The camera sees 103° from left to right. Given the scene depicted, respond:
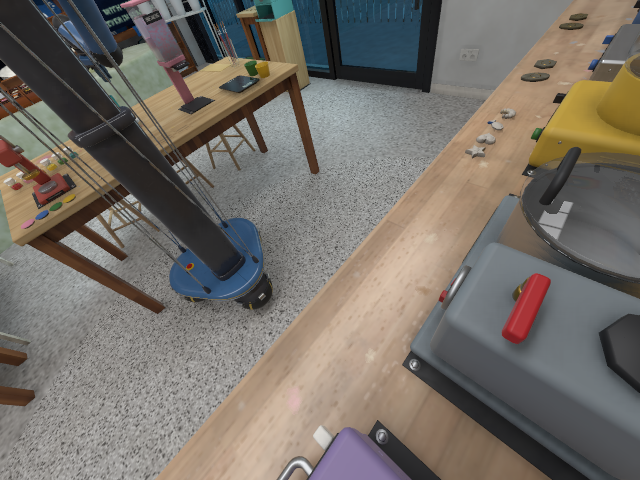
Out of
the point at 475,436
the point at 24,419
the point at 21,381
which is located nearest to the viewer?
the point at 475,436

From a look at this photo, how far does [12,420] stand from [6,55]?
187.3 centimetres

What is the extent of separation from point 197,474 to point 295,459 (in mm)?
157

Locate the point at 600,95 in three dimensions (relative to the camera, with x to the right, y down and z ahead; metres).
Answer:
(0.550, -0.284, 0.496)

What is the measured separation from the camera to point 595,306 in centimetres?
22.9

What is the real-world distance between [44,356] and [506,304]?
2409 mm

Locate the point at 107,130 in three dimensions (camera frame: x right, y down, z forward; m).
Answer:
(-0.599, -0.309, 0.713)

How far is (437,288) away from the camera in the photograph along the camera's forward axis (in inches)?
16.53

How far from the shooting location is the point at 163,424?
1210 millimetres

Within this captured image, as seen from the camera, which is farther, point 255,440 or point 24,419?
point 24,419

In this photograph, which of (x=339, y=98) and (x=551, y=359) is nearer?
(x=551, y=359)

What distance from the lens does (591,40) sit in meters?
0.806

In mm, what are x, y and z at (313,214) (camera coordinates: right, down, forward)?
(-48, -188, 1862)

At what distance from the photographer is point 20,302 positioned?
1908 mm

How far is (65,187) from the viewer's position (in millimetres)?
1103

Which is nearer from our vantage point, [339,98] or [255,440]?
[255,440]

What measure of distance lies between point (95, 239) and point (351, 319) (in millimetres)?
2120

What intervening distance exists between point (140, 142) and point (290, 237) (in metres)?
1.081

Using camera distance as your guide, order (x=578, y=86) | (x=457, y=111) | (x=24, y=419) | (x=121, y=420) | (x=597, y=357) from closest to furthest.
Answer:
(x=597, y=357)
(x=578, y=86)
(x=121, y=420)
(x=24, y=419)
(x=457, y=111)

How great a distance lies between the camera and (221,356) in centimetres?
135.4

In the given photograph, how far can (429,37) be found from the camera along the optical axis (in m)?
2.259

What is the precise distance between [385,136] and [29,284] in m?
3.185

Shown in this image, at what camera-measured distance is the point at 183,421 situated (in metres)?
1.200
